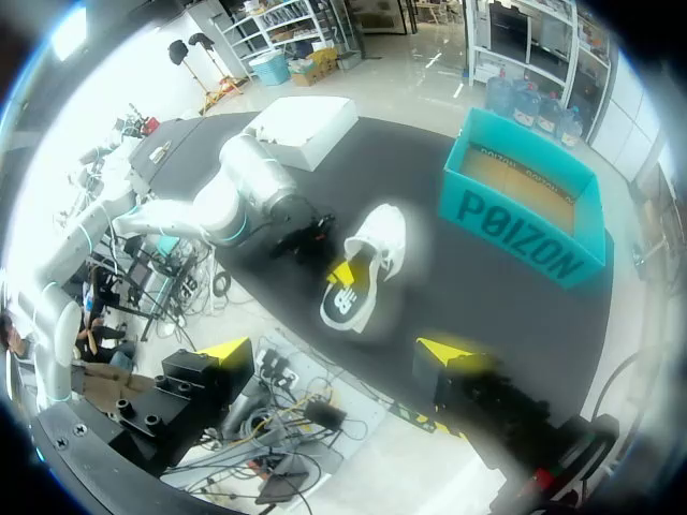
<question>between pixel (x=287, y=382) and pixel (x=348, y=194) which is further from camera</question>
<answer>pixel (x=287, y=382)</answer>
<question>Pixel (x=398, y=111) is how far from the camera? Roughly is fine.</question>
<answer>about 6 ft</answer>
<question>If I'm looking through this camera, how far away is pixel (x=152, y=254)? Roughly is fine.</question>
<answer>about 6 ft</answer>
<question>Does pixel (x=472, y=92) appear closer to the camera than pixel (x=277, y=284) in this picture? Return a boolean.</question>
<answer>false</answer>
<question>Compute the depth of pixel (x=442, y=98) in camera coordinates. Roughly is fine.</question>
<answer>about 6 ft</answer>
